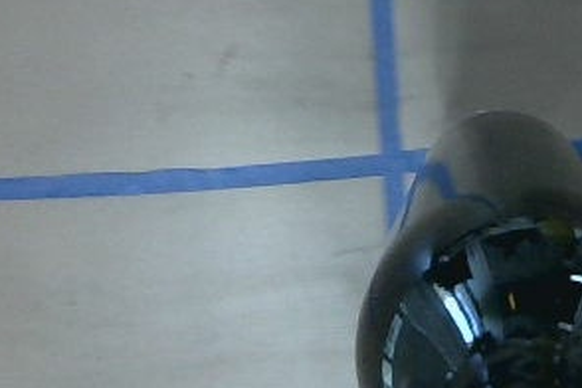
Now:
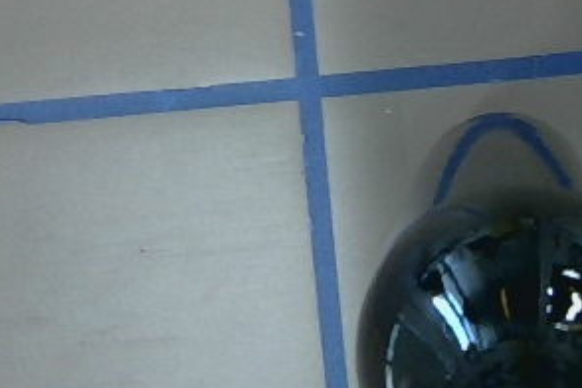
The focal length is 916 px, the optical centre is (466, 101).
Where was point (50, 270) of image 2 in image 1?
out of view
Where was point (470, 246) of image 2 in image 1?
moved
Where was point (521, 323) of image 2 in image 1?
moved
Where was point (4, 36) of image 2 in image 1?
out of view
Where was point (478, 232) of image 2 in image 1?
moved
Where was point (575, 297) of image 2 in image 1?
moved
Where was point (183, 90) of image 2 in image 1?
out of view
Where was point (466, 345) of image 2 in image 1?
moved
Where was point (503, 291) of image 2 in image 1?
moved
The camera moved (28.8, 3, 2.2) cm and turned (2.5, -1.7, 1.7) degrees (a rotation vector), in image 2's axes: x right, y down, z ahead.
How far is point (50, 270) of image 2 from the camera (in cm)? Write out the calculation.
Match in image 1: out of view, so can't triangulate
Depth by eye: about 40.0 cm
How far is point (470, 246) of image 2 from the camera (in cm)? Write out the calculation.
Match in image 1: it moved, so can't triangulate
Depth by eye: about 18.4 cm
